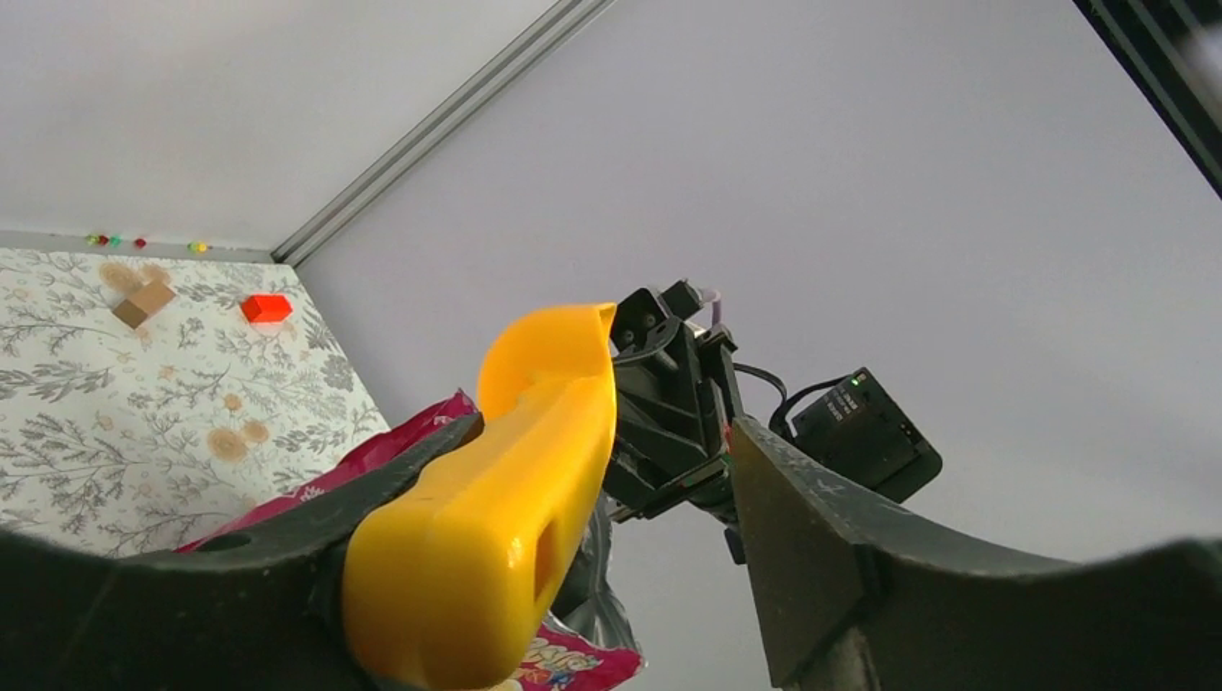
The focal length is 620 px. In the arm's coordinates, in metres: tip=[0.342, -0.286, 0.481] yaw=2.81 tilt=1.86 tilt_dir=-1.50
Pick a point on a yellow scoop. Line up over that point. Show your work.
Yellow scoop: pixel (460, 553)
Going straight down, the gripper lands: below the image
Gap right in the image ≈ -0.028 m
Gap up in the image ≈ -0.072 m, after correcting for the viewing angle (in raw pixels, the point is above the landing spot)
Image right, in the arm's axes = (cos(yaw), sin(yaw)) = (cos(2.81), sin(2.81)) = (-0.946, 0.326)
Image up, in the arm's axes = (-sin(yaw), cos(yaw)) = (-0.326, -0.946)
Move = gap right * image right + gap up * image up = -0.028 * (-0.946, 0.326) + (-0.072) * (-0.326, -0.946) = (0.050, 0.059) m
New position = tip + move = (0.342, -0.286) + (0.050, 0.059) = (0.392, -0.227) m
Length of the move = sqrt(0.050^2 + 0.059^2) = 0.077 m
Already lined up (within 0.02 m)? 0.077 >= 0.02, so no
